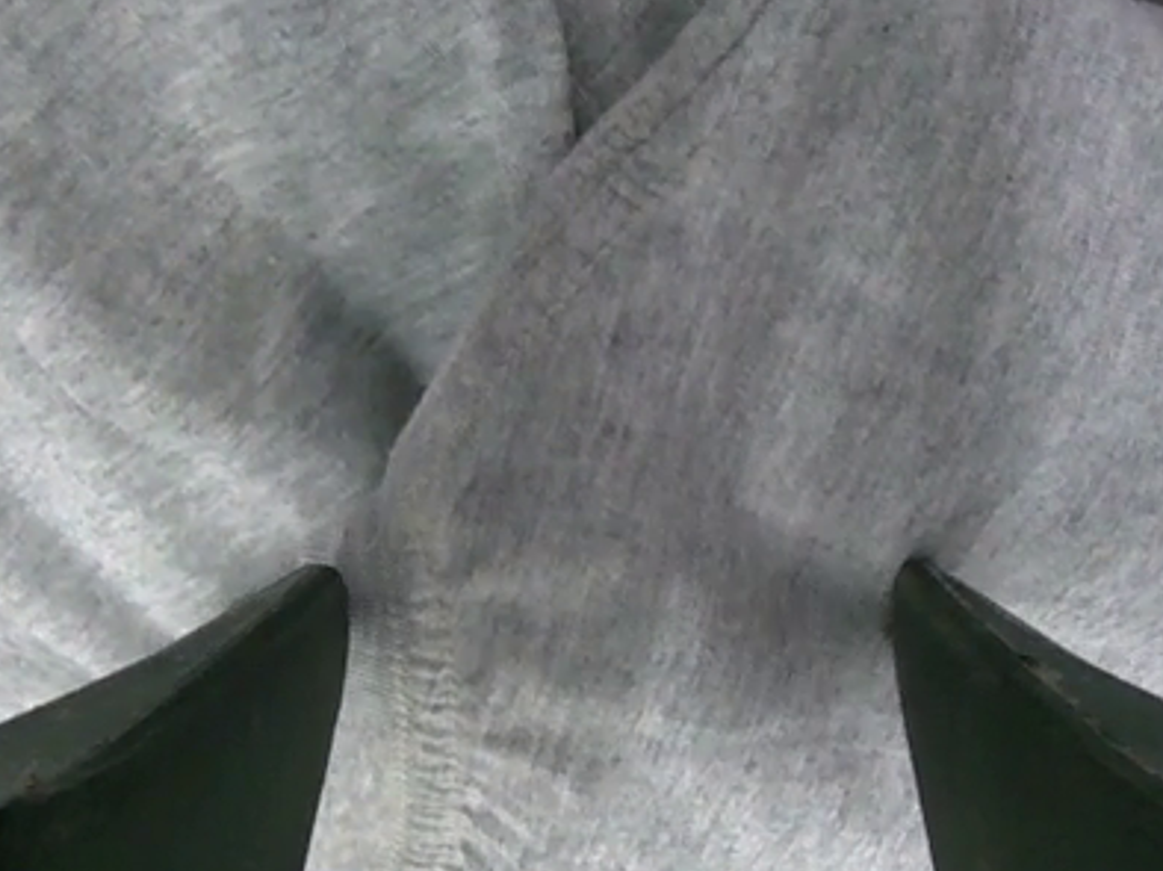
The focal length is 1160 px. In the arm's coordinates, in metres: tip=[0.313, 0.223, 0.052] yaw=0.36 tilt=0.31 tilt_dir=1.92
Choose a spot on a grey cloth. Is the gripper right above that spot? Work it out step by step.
Grey cloth: at (237, 175)
Where the gripper would land: (617, 586)
Error right in the picture ≈ -0.046 m
Error up in the picture ≈ 0.047 m
Picture right, in the arm's axes = (cos(yaw), sin(yaw)) = (cos(0.36), sin(0.36)) = (0.936, 0.352)
Picture up, in the arm's axes = (-sin(yaw), cos(yaw)) = (-0.352, 0.936)
Move = error right × picture right + error up × picture up = -0.046 × (0.936, 0.352) + 0.047 × (-0.352, 0.936) = (-0.060, 0.028) m
Goal = tip + move = (0.313, 0.223) + (-0.060, 0.028) = (0.253, 0.251) m
Distance to move = √((-0.060)² + 0.028²) = 0.066 m
Lined up (within 0.02 m)? 0.066 ≥ 0.02, so no
